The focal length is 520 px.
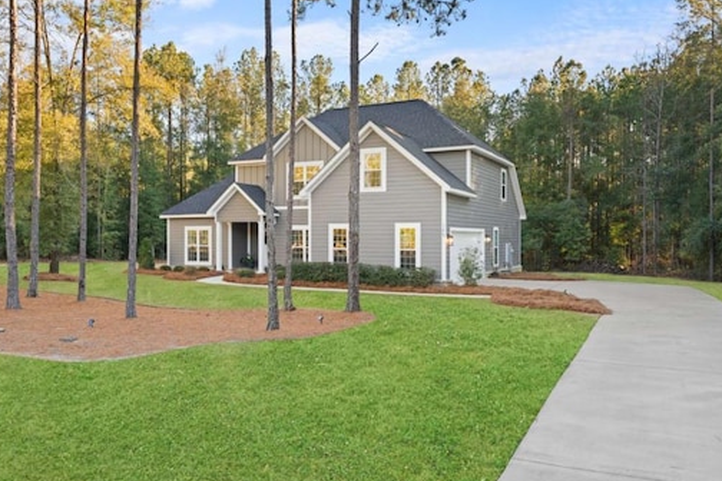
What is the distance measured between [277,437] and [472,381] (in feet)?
8.79

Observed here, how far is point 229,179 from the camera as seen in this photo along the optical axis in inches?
1137

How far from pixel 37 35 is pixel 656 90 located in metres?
30.3

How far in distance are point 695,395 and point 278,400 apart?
476 centimetres

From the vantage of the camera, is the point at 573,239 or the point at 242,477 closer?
the point at 242,477

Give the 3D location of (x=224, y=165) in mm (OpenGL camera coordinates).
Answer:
(-11062, 6087, -41368)

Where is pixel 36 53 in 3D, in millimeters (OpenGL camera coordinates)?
(-9376, 5405, -14600)

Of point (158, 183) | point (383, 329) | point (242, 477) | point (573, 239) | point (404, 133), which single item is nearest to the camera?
point (242, 477)

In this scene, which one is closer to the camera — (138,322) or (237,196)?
(138,322)

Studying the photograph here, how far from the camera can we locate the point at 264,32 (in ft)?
33.6

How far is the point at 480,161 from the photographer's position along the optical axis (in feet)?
72.5

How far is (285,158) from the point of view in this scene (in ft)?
78.1

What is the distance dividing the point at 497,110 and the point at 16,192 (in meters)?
31.9

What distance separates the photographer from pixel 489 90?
42.1 m

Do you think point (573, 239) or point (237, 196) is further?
point (573, 239)

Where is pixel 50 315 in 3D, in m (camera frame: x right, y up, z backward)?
(-7.51, -1.82, -12.31)

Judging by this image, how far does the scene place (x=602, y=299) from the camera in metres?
14.9

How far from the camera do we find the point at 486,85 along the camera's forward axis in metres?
42.2

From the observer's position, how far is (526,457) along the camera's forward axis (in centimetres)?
445

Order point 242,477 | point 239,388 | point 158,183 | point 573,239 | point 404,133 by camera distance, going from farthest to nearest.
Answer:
point 158,183 → point 573,239 → point 404,133 → point 239,388 → point 242,477

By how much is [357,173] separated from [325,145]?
10542mm

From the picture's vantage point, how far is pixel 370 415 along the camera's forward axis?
549 centimetres

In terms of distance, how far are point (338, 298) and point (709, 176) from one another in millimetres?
23443
